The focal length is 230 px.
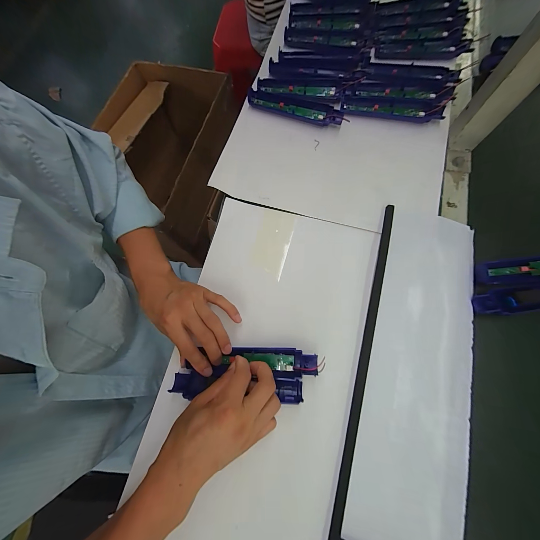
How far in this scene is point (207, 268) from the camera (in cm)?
36.1

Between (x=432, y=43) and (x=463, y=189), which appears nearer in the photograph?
(x=463, y=189)

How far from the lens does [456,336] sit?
0.318 metres

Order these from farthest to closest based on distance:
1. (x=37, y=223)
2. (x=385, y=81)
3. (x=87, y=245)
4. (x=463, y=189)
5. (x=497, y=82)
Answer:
1. (x=385, y=81)
2. (x=463, y=189)
3. (x=497, y=82)
4. (x=87, y=245)
5. (x=37, y=223)

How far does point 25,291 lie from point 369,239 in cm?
39.1

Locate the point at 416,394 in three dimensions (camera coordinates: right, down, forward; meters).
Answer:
(0.190, 0.162, 0.301)

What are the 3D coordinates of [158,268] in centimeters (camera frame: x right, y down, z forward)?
(-16.1, -0.3, 33.5)

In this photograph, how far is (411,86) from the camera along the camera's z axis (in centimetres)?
42.8

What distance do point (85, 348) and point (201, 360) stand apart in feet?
0.441

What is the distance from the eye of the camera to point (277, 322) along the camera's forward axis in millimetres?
366

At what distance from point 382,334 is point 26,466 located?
40.9 cm

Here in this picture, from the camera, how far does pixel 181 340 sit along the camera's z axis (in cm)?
28.3

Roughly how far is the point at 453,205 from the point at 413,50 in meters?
0.340

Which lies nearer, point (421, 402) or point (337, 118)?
point (421, 402)

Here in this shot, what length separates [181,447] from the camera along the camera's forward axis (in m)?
0.220

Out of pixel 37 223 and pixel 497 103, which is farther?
pixel 497 103

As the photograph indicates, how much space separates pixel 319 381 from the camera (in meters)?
0.329

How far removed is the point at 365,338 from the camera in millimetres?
342

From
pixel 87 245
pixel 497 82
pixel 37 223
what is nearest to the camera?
pixel 37 223

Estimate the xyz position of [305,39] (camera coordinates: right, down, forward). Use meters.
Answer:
(0.072, -0.464, 0.468)

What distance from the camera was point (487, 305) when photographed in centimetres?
32.1

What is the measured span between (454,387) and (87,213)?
51.6 centimetres

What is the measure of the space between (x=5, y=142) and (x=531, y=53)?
55.5 centimetres
